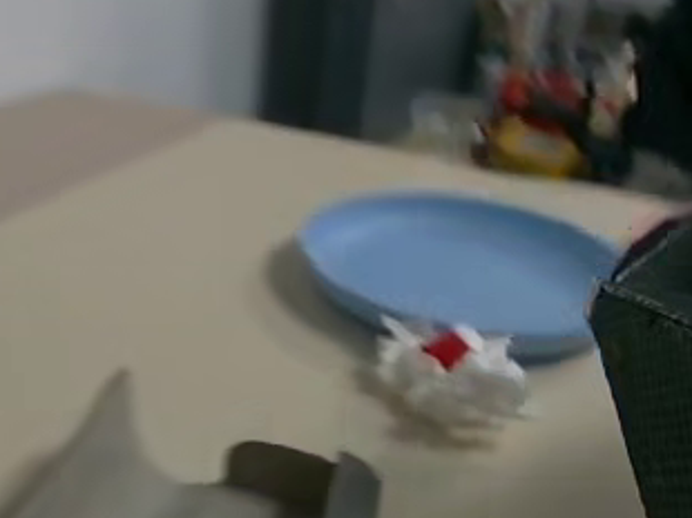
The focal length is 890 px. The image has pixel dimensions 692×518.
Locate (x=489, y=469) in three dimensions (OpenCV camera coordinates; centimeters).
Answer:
(5.8, 8.6, 37.6)

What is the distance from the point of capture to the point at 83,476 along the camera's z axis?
0.336 metres

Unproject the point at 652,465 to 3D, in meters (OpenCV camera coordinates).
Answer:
(0.031, 0.021, 0.096)

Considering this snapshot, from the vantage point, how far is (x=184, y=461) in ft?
1.164

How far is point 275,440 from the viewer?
14.85 inches

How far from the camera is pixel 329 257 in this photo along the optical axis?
55.5 centimetres

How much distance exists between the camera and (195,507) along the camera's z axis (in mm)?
328

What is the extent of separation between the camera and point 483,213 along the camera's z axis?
631 mm

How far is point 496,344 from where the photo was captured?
40.2 centimetres

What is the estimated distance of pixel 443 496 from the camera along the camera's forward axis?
0.356 meters

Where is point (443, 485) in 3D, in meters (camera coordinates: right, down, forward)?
(0.038, 0.090, 0.362)

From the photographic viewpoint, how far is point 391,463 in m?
0.373
